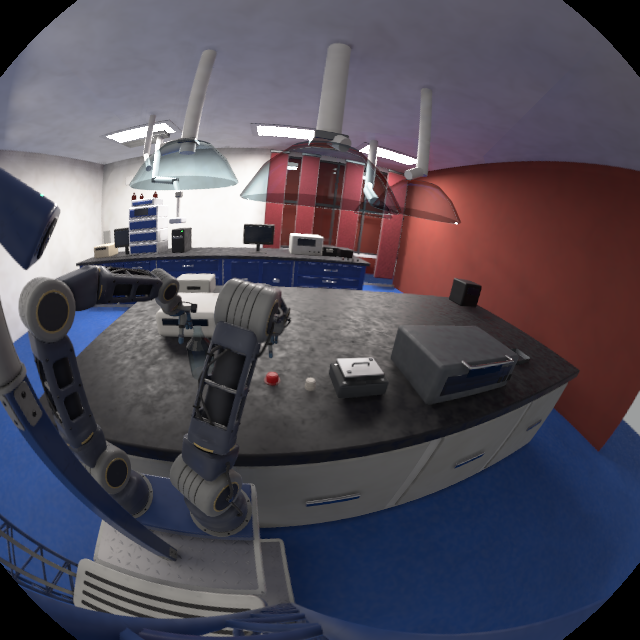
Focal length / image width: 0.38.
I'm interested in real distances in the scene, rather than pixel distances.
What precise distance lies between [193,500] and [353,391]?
687 mm

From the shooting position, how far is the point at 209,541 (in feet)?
1.198

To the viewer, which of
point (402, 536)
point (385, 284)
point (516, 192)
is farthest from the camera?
point (385, 284)

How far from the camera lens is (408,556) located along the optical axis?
856 mm

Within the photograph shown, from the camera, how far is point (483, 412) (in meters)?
0.846

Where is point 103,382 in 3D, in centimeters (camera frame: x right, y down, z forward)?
(-93.7, 27.0, 72.5)

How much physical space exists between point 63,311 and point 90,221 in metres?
6.742

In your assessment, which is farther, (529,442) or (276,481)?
(529,442)

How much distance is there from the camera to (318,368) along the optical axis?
1088 mm

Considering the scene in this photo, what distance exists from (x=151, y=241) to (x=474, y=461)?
5.081m

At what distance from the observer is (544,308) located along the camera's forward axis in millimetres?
2312

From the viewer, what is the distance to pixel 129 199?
4178 millimetres

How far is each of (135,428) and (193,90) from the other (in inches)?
94.55

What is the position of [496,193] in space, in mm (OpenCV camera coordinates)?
(2980, -2135, 2924)

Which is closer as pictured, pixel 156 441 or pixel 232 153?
pixel 156 441

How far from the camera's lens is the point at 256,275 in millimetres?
3840

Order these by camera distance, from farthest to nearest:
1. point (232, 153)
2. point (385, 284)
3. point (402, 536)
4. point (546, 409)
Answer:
point (385, 284) > point (232, 153) > point (546, 409) > point (402, 536)

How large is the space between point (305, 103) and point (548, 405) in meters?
4.273

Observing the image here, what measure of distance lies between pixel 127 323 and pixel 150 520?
1297mm

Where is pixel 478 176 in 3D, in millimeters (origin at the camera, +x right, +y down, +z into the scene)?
(2917, -2641, 3228)

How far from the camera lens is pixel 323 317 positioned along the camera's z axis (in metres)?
1.647

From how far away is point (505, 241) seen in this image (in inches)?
115.32
